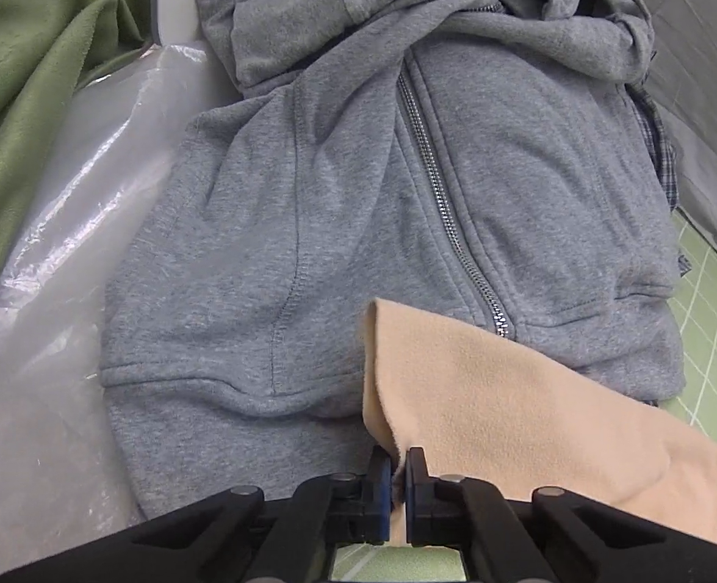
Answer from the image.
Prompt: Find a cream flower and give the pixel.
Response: Cream flower not visible.

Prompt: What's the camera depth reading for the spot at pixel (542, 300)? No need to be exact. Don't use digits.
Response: Two hundred one millimetres.

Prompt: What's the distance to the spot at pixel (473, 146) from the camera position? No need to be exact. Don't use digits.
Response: Two hundred twenty-eight millimetres.

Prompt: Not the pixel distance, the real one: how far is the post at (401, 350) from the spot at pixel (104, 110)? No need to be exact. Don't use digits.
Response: Not visible.

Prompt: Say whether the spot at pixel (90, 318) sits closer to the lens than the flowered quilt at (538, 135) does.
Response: Flowered quilt not visible.

